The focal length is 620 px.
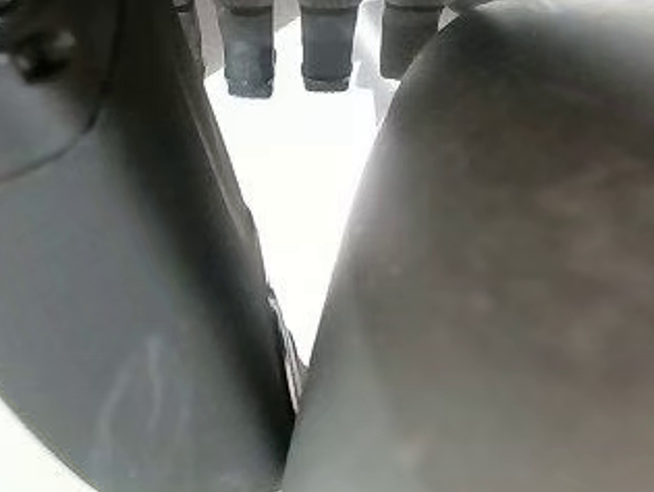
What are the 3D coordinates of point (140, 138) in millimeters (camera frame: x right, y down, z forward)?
(-17, -10, 56)

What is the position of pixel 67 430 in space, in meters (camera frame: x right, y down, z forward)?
(-0.032, 0.022, 0.076)

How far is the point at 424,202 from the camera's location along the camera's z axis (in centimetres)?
8.0

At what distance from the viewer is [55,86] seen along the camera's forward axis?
4.9 centimetres

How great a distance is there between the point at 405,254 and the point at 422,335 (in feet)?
0.039

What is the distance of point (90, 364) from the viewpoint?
0.227 feet

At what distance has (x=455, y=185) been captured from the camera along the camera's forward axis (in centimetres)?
8.0

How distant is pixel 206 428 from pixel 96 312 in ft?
0.079

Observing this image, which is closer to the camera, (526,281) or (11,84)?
(11,84)

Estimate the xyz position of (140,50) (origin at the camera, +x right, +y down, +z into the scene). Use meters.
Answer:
(-0.017, -0.018, 0.054)

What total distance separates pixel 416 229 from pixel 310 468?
3.0 centimetres

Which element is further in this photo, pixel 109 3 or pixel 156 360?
pixel 156 360

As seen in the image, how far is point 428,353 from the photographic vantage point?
0.218ft

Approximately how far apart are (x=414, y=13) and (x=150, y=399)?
9.9cm

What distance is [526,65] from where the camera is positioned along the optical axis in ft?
0.298

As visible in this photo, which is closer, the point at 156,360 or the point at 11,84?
the point at 11,84

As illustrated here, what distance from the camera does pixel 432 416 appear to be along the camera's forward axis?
2.48 inches

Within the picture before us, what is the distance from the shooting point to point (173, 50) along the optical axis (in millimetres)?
59

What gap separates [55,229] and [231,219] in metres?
0.020

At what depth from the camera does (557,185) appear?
2.97 inches
